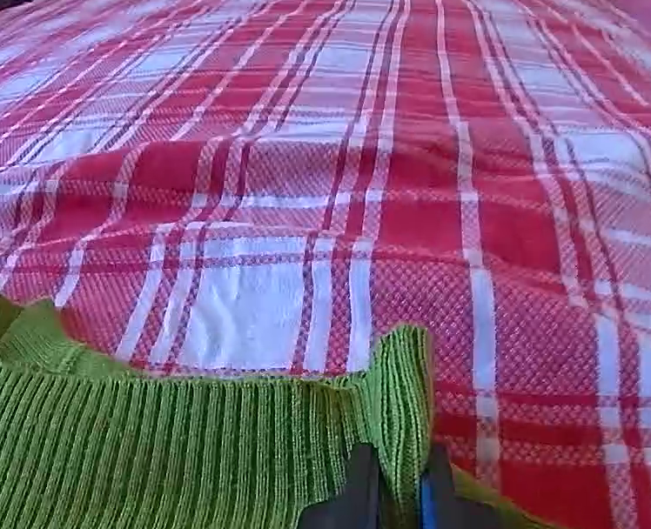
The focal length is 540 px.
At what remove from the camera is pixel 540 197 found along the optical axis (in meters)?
0.229

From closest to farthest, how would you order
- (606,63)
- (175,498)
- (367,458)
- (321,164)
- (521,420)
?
(367,458)
(175,498)
(521,420)
(321,164)
(606,63)

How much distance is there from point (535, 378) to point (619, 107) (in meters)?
0.298

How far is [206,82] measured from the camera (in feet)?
1.286

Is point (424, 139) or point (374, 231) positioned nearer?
point (374, 231)

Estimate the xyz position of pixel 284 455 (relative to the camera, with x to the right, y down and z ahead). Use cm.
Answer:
(-1.1, 4.8, 13.0)

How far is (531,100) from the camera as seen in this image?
357 millimetres

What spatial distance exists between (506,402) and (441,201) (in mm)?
103

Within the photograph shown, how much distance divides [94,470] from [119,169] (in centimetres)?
16.9

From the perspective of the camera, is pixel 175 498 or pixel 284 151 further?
pixel 284 151

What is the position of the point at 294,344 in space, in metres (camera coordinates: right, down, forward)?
(-0.010, 0.026, 0.174)

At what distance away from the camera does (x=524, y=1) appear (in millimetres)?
702

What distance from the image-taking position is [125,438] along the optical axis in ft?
0.452

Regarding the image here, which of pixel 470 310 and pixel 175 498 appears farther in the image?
pixel 470 310

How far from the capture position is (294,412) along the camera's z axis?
139mm

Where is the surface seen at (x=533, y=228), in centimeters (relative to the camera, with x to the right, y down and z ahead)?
(8.6, -1.6, 21.1)

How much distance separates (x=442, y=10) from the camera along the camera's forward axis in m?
0.597

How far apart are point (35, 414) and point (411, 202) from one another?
0.169m

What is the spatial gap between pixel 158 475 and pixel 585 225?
19.5 cm

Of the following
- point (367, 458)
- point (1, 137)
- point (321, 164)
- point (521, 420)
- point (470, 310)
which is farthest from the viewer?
point (1, 137)

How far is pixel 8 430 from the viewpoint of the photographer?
137mm

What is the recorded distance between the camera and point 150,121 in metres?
0.338

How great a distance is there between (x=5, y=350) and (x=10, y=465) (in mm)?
58
